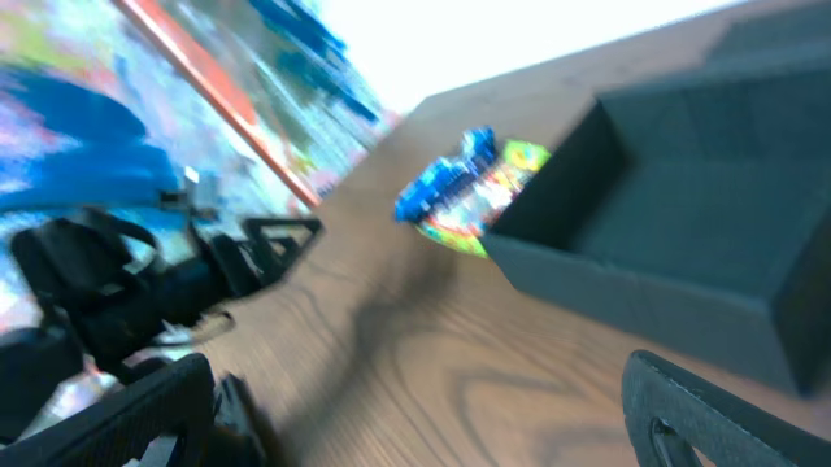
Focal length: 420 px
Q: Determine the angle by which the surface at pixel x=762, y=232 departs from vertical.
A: 89 degrees.
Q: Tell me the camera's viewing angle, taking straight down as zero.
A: 63 degrees.
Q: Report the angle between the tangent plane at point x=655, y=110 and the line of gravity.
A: 1 degree.
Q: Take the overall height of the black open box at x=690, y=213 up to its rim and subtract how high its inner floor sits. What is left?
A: 7.5 cm.
